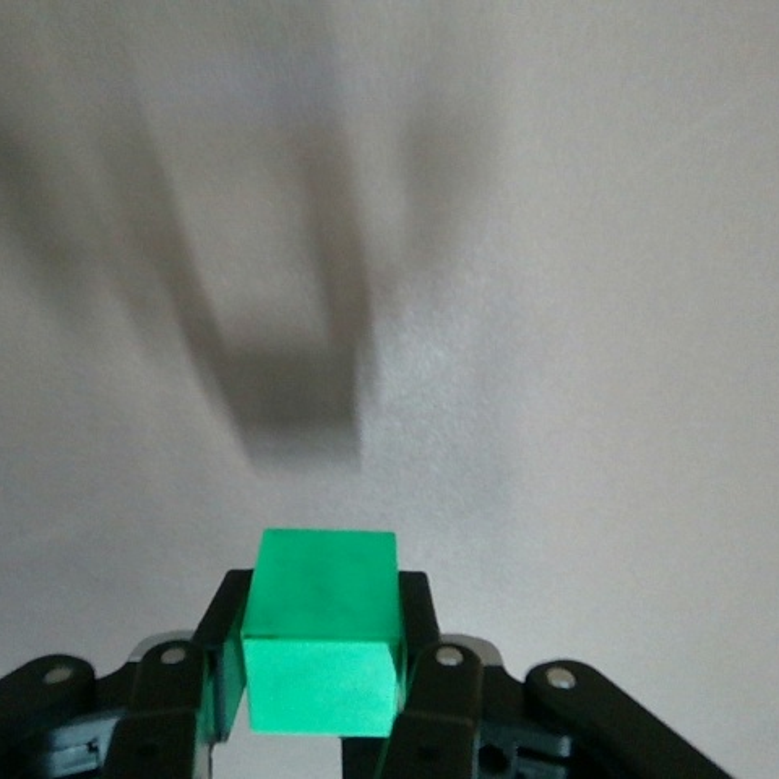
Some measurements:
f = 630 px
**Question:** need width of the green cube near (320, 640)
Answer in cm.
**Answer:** 3.4

